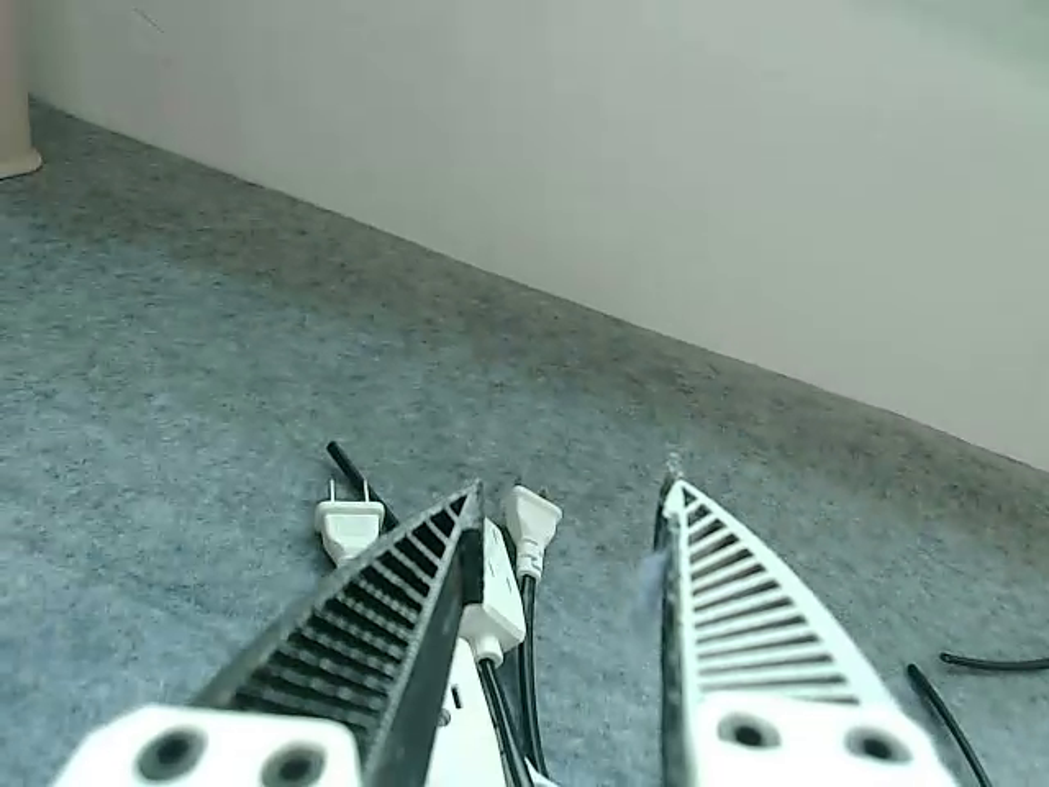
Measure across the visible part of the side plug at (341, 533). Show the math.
Physical span ~ 2.0 cm
Edge pixels: (331, 557), (356, 502)
Span in pixels = sqrt((356 - 331)**2 + (557 - 502)**2) = 60 px
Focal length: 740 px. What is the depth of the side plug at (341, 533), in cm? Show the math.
Distance = focal length * physical span / span in pixels = 740 * 2.0 / 60 = 24.7 cm
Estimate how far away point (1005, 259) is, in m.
0.40
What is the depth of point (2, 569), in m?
0.21
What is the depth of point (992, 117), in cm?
36.3
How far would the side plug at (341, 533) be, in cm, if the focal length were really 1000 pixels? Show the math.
Distance = focal length * physical span / span in pixels = 1000 * 2.0 / 60 = 33.3 cm
